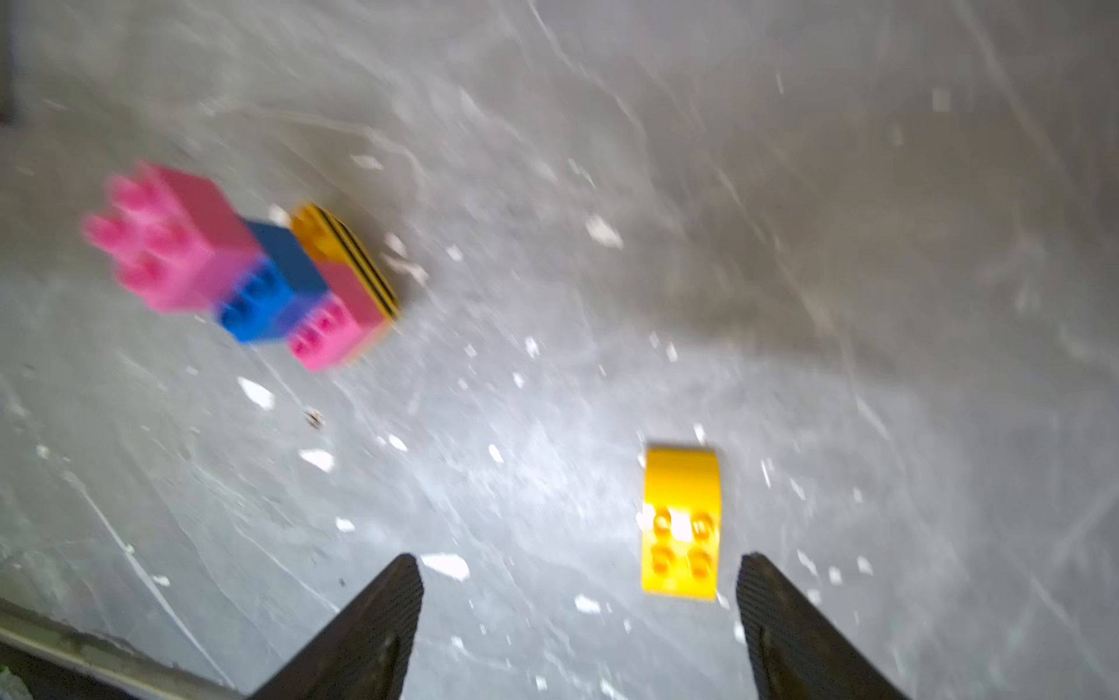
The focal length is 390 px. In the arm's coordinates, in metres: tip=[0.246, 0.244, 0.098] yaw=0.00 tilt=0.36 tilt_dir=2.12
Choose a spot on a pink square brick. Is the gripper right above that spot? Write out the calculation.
Pink square brick: at (176, 239)
Going straight down, the gripper lands at: (613, 432)
Gap right in the picture: about -0.130 m
Gap up in the picture: about 0.077 m
Picture right, in the arm's axes = (cos(yaw), sin(yaw)) = (cos(0.00), sin(0.00)) = (1.000, 0.000)
Picture up, in the arm's axes = (-sin(yaw), cos(yaw)) = (0.000, 1.000)
Move = gap right * picture right + gap up * picture up = -0.130 * (1.000, 0.000) + 0.077 * (0.000, 1.000) = (-0.130, 0.077) m
Target = tip + move = (0.246, 0.244) + (-0.130, 0.077) = (0.116, 0.321) m
Length of the move = sqrt((-0.130)^2 + 0.077^2) = 0.151 m
Lined up (within 0.02 m)? 0.151 >= 0.02, so no
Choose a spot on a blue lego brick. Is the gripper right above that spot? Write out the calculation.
Blue lego brick: at (281, 293)
Going straight down, the gripper lands at: (613, 432)
Gap right in the picture: about -0.115 m
Gap up in the picture: about 0.061 m
Picture right, in the arm's axes = (cos(yaw), sin(yaw)) = (cos(0.00), sin(0.00)) = (1.000, 0.000)
Picture up, in the arm's axes = (-sin(yaw), cos(yaw)) = (0.000, 1.000)
Move = gap right * picture right + gap up * picture up = -0.115 * (1.000, 0.000) + 0.061 * (0.000, 1.000) = (-0.115, 0.061) m
Target = tip + move = (0.246, 0.244) + (-0.115, 0.061) = (0.131, 0.305) m
Length of the move = sqrt((-0.115)^2 + 0.061^2) = 0.130 m
Lined up (within 0.02 m)? 0.130 >= 0.02, so no
